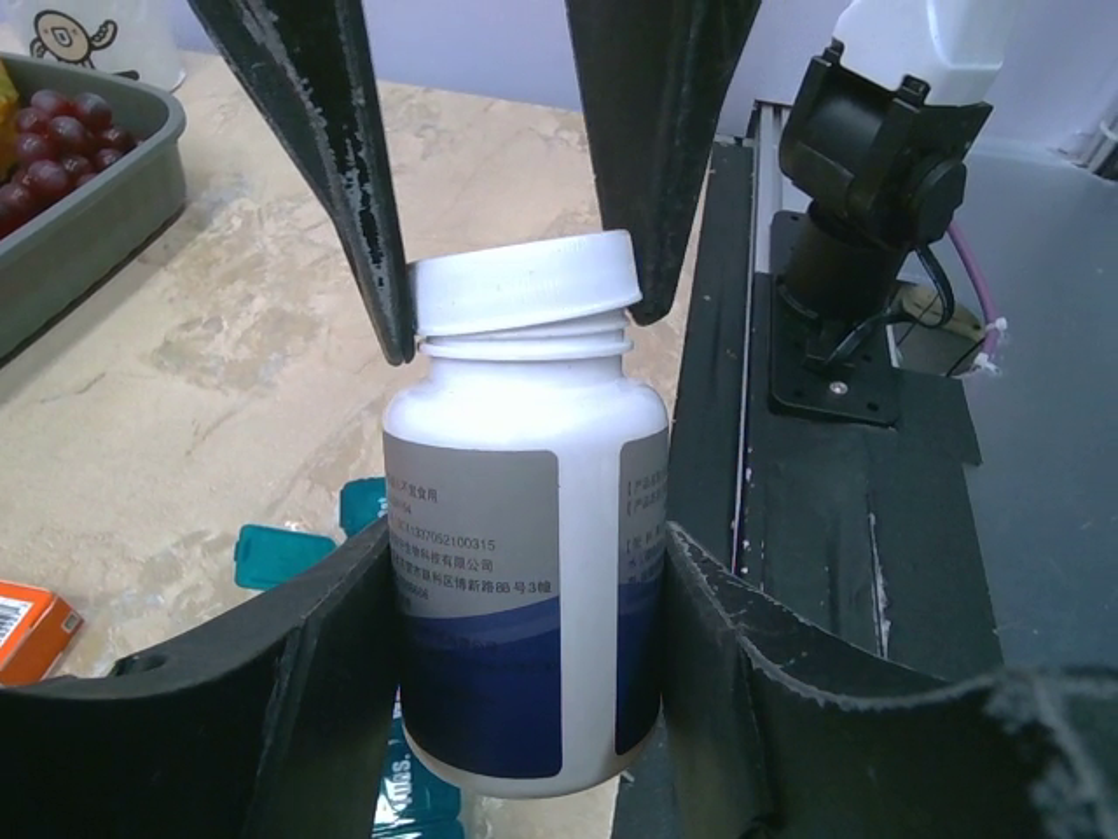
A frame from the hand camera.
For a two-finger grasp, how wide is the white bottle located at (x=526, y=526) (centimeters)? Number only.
4.6
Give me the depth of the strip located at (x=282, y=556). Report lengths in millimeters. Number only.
267
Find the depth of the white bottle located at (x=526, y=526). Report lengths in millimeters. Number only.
102
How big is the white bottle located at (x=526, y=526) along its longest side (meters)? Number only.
0.088
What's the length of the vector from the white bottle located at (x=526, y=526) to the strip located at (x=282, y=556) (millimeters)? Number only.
200
